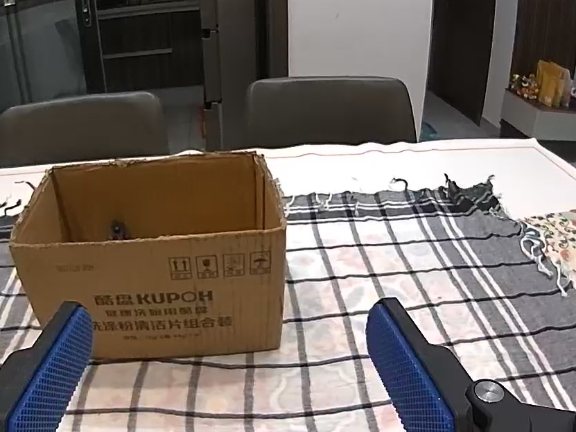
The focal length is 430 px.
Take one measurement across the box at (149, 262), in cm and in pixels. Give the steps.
Real size ≈ 20.2 cm
Opposite edges: (144, 161), (154, 357)
Apparent size = √((154 − 144)² + (357 − 161)²) = 196 px
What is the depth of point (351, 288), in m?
0.474
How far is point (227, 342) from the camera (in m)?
0.388
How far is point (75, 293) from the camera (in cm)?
34.3
